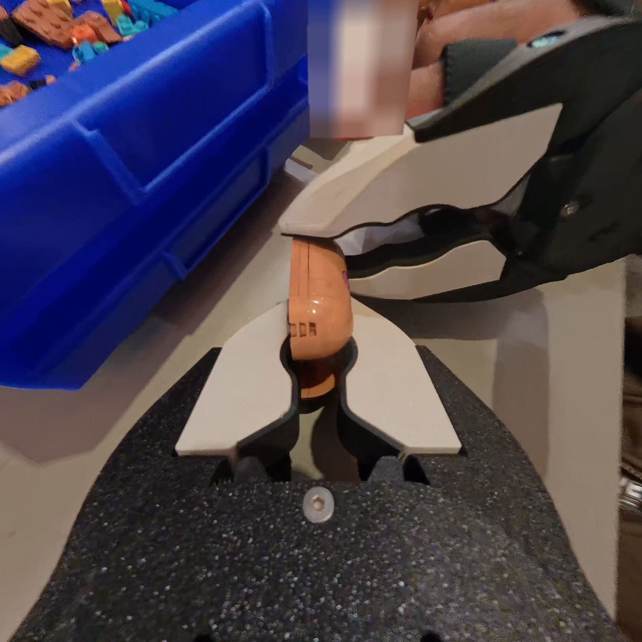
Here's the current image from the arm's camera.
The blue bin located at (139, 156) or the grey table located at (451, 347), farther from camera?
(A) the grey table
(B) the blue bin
A
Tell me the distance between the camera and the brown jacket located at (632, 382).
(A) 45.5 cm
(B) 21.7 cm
B
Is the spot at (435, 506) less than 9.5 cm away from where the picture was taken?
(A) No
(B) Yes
B
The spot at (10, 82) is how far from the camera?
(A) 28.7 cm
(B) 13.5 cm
B
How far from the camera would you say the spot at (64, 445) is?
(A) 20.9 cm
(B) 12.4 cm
B
